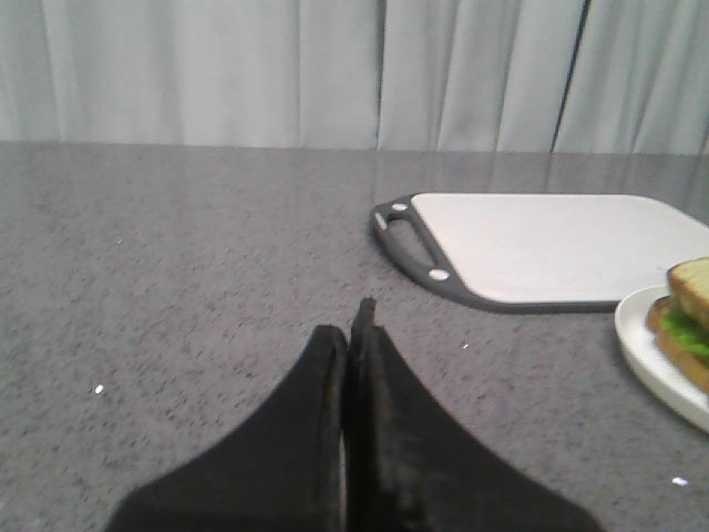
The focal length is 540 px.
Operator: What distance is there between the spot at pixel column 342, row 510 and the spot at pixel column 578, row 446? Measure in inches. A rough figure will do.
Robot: 9
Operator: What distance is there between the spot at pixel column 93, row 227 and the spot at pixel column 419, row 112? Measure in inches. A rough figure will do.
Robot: 19
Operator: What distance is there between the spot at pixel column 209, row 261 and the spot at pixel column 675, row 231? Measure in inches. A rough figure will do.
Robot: 18
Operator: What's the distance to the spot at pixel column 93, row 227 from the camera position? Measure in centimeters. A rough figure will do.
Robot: 50
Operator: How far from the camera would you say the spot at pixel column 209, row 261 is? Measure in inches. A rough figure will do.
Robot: 18
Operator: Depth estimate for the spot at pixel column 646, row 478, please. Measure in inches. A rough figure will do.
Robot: 11
